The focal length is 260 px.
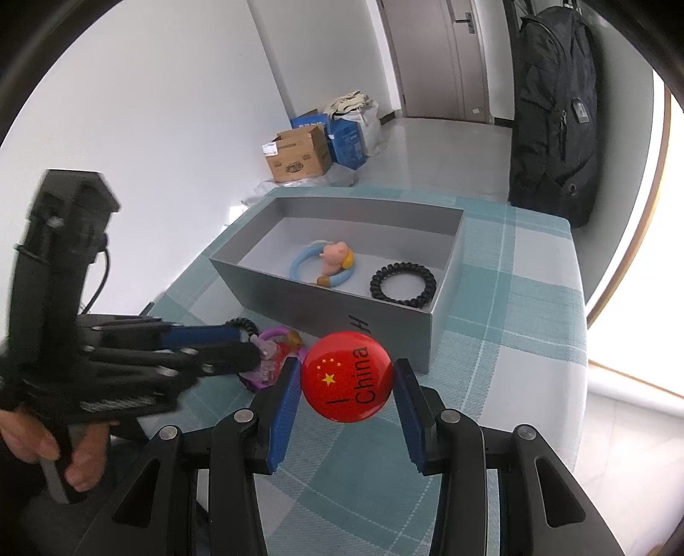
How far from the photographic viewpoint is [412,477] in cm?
11.8

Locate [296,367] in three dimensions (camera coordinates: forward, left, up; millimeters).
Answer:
(110, 23, -31)

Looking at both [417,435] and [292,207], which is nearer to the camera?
[417,435]

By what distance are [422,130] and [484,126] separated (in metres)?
0.599

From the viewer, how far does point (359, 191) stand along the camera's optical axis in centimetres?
34.3

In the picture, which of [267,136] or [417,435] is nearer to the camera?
[417,435]

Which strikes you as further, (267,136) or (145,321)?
(267,136)

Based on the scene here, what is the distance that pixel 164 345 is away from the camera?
0.142 metres

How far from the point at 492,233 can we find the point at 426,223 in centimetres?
9.6

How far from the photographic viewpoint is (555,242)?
0.663ft

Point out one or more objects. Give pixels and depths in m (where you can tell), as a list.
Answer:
- pink pig charm [327, 261]: 0.225 m
- red-and-clear charm [269, 359]
- black coil hair tie [404, 284]
- black backpack [556, 111]
- grey open box [342, 308]: 0.145 m

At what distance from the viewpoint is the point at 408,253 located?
219 mm

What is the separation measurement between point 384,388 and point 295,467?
8.3cm

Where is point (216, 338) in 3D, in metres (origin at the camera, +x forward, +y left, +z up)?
(0.167, 0.092, -0.029)

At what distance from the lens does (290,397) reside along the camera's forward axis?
0.094 m

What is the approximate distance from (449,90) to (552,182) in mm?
2208

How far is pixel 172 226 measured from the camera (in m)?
0.885

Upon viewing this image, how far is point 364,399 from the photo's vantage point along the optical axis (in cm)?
11.2
